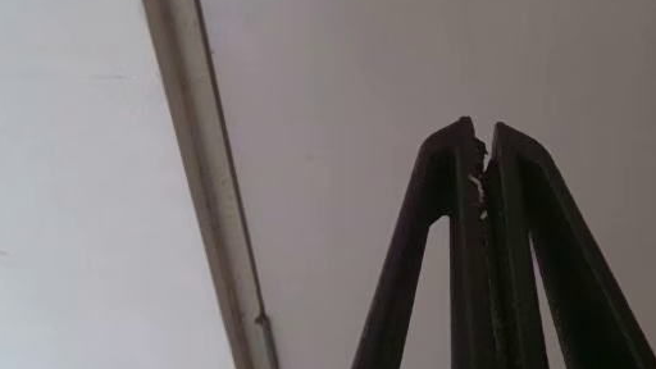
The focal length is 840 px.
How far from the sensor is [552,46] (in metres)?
0.648

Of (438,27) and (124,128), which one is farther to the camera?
(124,128)

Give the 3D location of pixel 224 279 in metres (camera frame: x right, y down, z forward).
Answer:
(-0.103, 0.098, 0.872)

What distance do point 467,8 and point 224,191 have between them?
300 mm

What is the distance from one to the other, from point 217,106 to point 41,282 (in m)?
0.298

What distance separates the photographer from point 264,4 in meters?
0.669

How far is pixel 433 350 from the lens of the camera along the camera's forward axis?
87.9cm

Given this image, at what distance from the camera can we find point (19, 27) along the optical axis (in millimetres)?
687

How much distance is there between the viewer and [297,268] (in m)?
0.862

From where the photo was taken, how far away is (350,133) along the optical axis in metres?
0.738

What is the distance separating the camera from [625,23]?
0.625 metres

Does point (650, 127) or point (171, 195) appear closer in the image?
point (650, 127)

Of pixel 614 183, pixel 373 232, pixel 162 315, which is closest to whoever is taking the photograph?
pixel 614 183

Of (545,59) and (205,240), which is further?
(205,240)

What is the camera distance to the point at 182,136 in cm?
73.9

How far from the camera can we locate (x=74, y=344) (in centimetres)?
95.2

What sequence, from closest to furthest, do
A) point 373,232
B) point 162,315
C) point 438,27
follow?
point 438,27 → point 373,232 → point 162,315

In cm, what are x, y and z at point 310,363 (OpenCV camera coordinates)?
(-1.7, 20.5, 96.3)

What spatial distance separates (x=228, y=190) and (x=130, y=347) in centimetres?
25.3

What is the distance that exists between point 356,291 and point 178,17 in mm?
338

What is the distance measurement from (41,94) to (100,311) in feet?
0.913

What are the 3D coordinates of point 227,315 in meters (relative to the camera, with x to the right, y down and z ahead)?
(-0.103, 0.138, 0.893)

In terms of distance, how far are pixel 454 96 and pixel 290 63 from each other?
14.0cm
